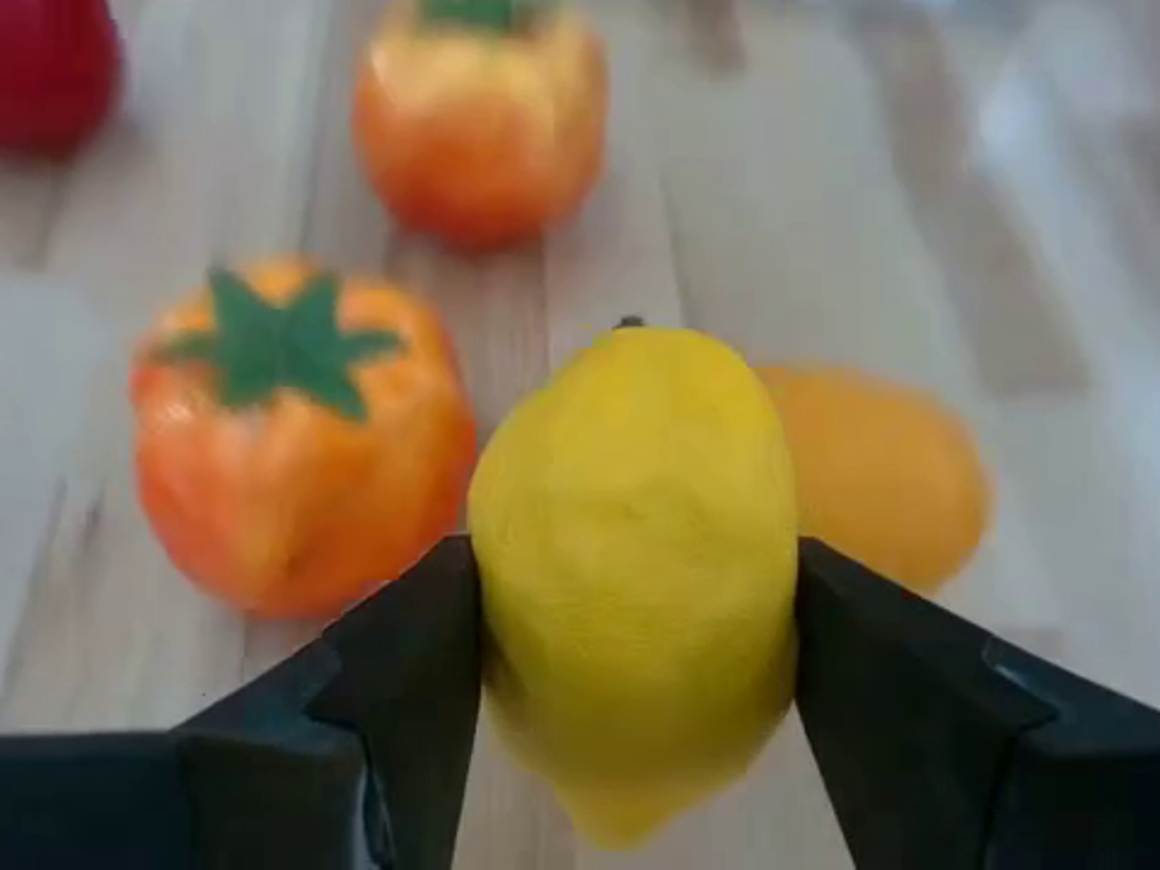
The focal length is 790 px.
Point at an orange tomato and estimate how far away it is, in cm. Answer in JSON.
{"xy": [303, 414], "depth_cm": 15.3}
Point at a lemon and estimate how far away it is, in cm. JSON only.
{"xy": [631, 496], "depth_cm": 9.3}
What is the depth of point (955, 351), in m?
0.255
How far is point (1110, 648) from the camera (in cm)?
20.8
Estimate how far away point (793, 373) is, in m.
0.186
